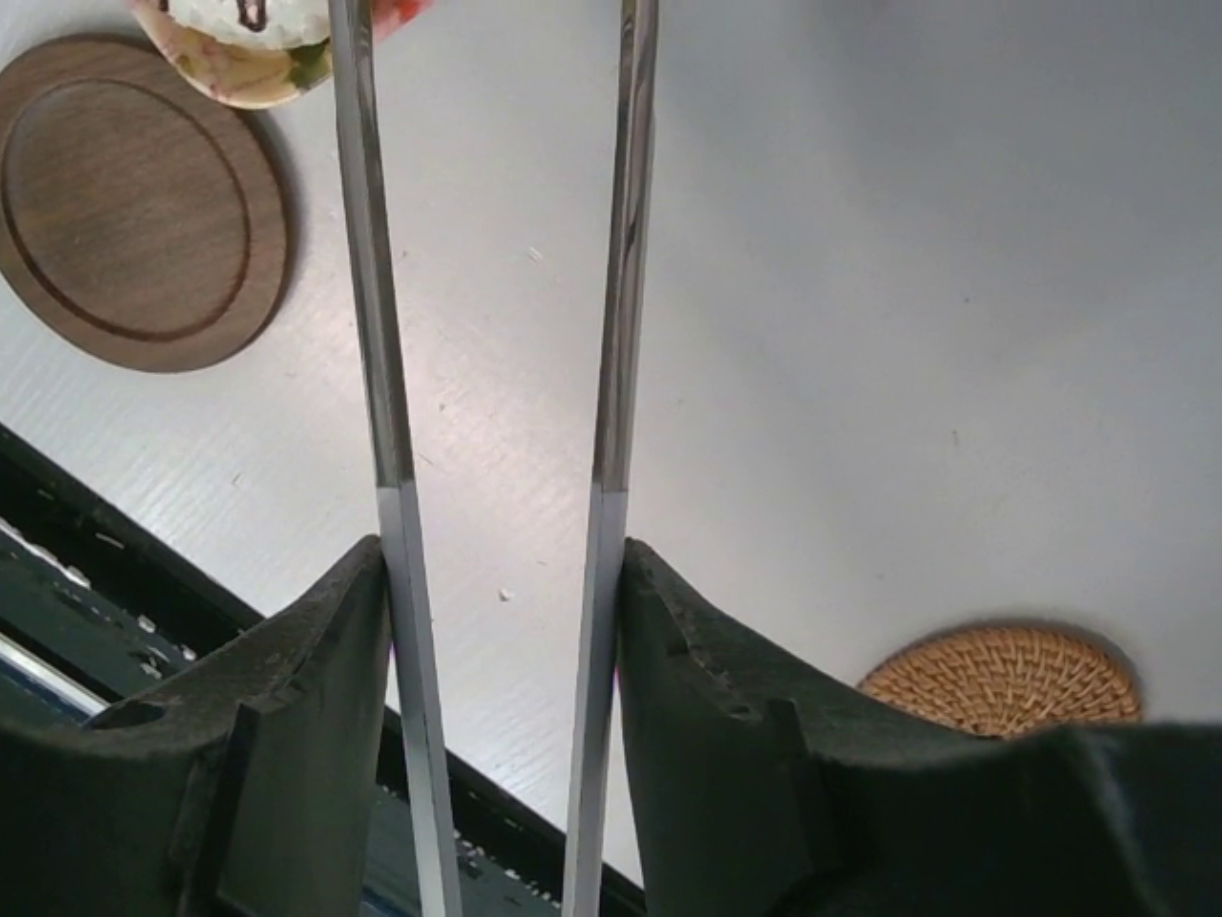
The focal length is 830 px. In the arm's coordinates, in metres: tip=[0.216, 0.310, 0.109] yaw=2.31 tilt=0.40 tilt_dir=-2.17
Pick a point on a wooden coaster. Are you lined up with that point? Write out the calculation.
Wooden coaster: pixel (123, 180)
Where the gripper would land: (541, 350)
Gap right in the picture ≈ -0.111 m
Gap up in the picture ≈ 0.046 m
Picture right, in the arm's axes = (cos(yaw), sin(yaw)) = (cos(2.31), sin(2.31)) = (-0.674, 0.739)
Picture up, in the arm's axes = (-sin(yaw), cos(yaw)) = (-0.739, -0.674)
Move = gap right · picture right + gap up · picture up = -0.111 · (-0.674, 0.739) + 0.046 · (-0.739, -0.674) = (0.041, -0.113) m
New position = tip + move = (0.216, 0.310) + (0.041, -0.113) = (0.257, 0.197) m
Distance to move = √(0.041² + (-0.113)²) = 0.120 m
Lined up (within 0.02 m)? 0.120 ≥ 0.02, so no
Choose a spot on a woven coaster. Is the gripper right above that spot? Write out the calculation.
Woven coaster: pixel (999, 682)
Where the gripper would land: (541, 350)
Gap right in the picture ≈ 0.156 m
Gap up in the picture ≈ -0.108 m
Picture right, in the arm's axes = (cos(yaw), sin(yaw)) = (cos(2.31), sin(2.31)) = (-0.674, 0.739)
Picture up, in the arm's axes = (-sin(yaw), cos(yaw)) = (-0.739, -0.674)
Move = gap right · picture right + gap up · picture up = 0.156 · (-0.674, 0.739) + (-0.108) · (-0.739, -0.674) = (-0.025, 0.188) m
New position = tip + move = (0.216, 0.310) + (-0.025, 0.188) = (0.191, 0.498) m
Distance to move = √((-0.025)² + 0.188²) = 0.190 m
Lined up (within 0.02 m)? 0.190 ≥ 0.02, so no
